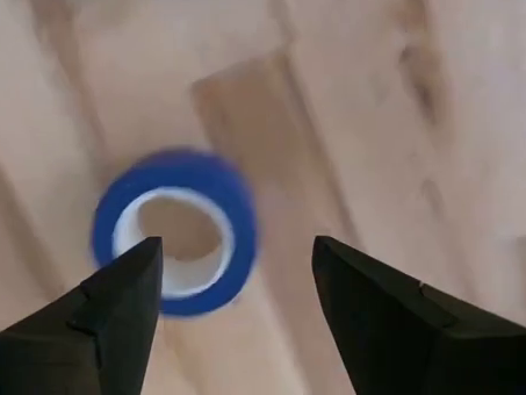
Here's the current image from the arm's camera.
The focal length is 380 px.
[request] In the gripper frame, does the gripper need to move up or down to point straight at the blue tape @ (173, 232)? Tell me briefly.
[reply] You'd move down.
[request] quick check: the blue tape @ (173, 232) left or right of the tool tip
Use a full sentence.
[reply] From the hand's current position, the blue tape @ (173, 232) is to the left.
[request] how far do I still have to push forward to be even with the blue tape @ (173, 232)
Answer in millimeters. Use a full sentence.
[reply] Depth-wise, along the approach, the blue tape @ (173, 232) lies in front of the fingers by 62 mm.
